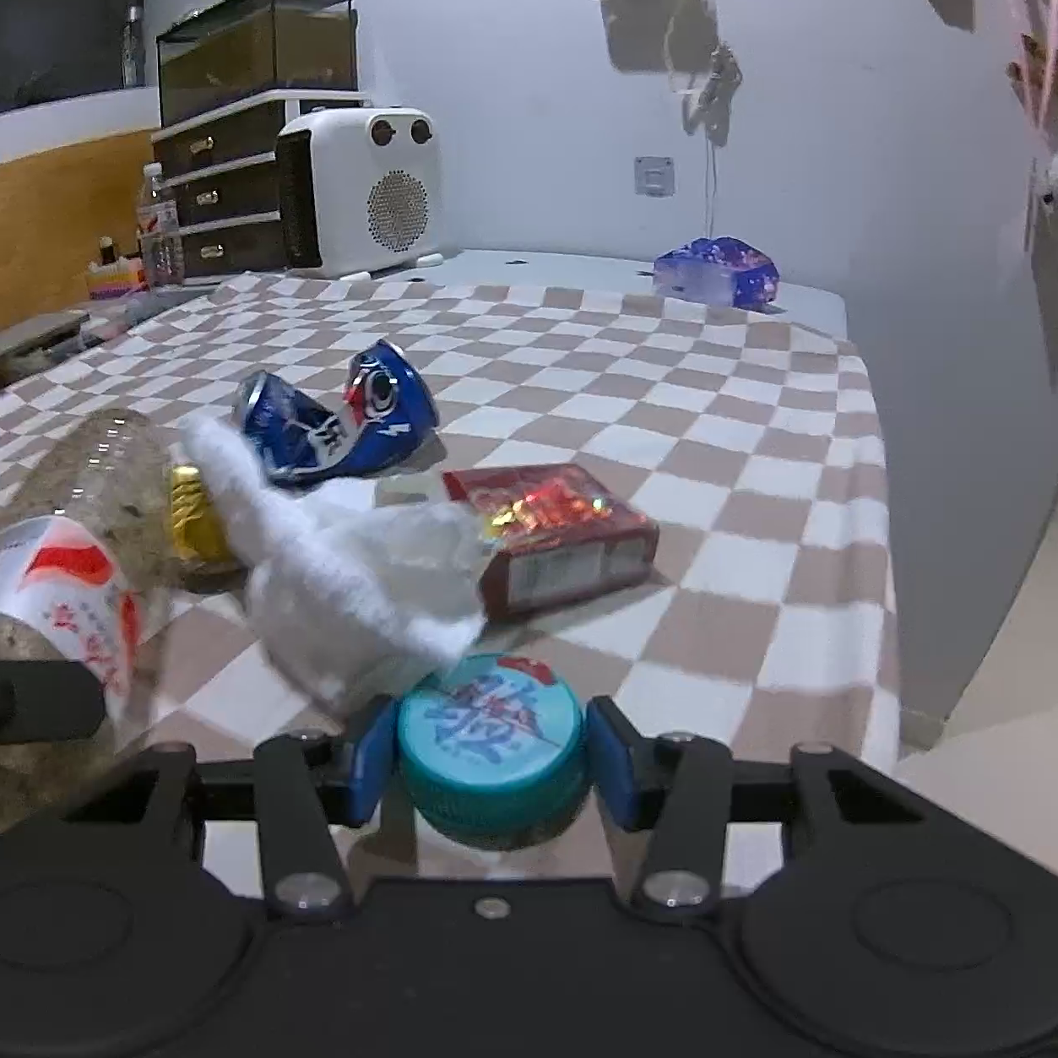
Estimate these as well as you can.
**The teal cap — how wide is it in reality?
A: 0.128 m
B: 0.070 m
C: 0.021 m
D: 0.038 m**
D: 0.038 m

**Estimate depth: the teal cap.
A: 0.123 m
B: 0.415 m
C: 0.184 m
D: 0.277 m**
A: 0.123 m

